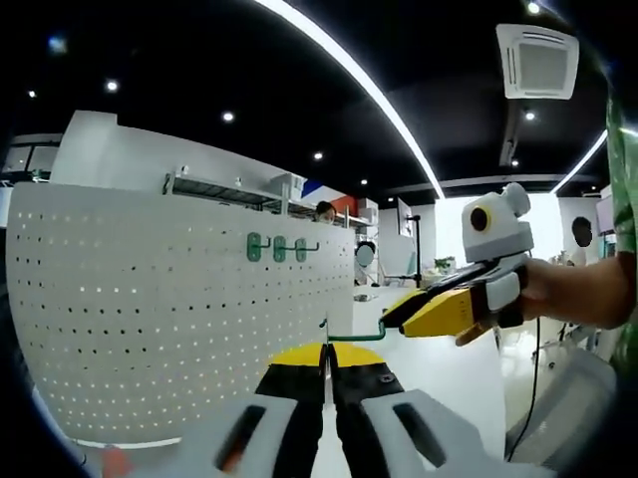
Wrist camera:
[request] distance camera the spot at x=395, y=143
Reply in plain English.
[reply] 3.18 m from the camera.
[request] From where the camera stands, is the spot at x=353, y=247 or the spot at x=401, y=133 closer? Reply in plain English.
[reply] The spot at x=353, y=247 is the nearer one.
[request] The spot at x=234, y=247 and the spot at x=259, y=163: which one is nearer to the camera? Reply in plain English.
[reply] The spot at x=234, y=247, it seems.
[request] the spot at x=437, y=245 or the spot at x=338, y=373 nearer to camera
Reply in plain English.
[reply] Closer: the spot at x=338, y=373
